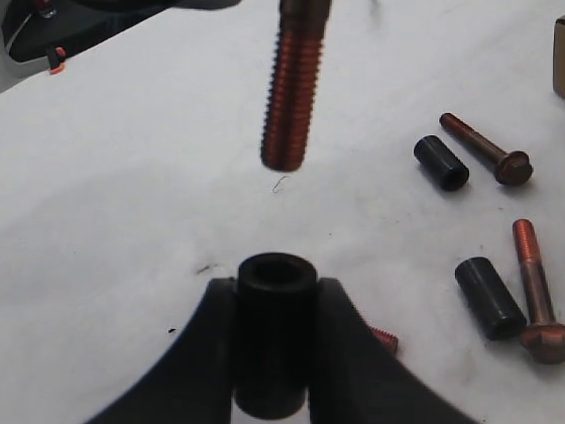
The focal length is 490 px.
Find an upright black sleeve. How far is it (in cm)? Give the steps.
Location: (275, 328)
Opposite edges: (271, 419), (278, 252)
Apparent size = sqrt((278 - 271)^2 + (419 - 252)^2) = 167 px
Actual size: about 3.5 cm
Distance from the camera = focal length * actual size / apparent size = 490 * 3.5 / 167 = 10.3 cm
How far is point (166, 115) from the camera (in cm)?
43.9
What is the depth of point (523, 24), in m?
0.381
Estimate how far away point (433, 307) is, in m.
0.240
